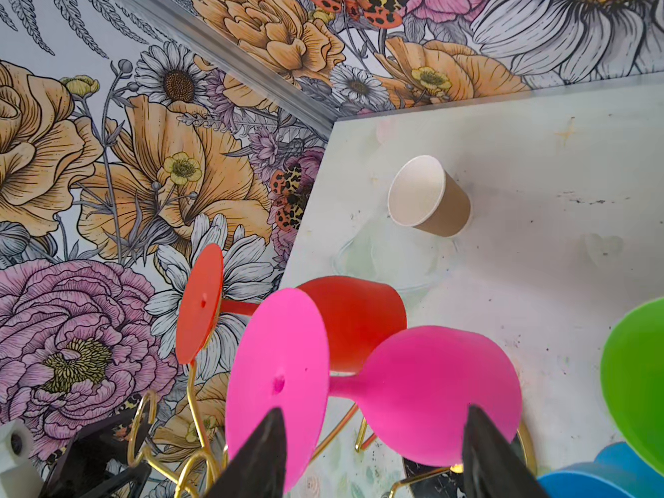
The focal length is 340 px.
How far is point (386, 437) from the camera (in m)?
0.181
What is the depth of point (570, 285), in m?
0.349
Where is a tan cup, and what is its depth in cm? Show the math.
Location: (428, 204)
Opposite edges: (391, 183), (470, 205)
Size in the image = √((470 − 391)² + (205 − 183)²) = 82 px
Actual size ≈ 10.6 cm
Distance = focal length × actual size ÷ size in the image = 340 × 10.6 ÷ 82 = 44.0 cm
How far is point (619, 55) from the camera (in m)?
0.361
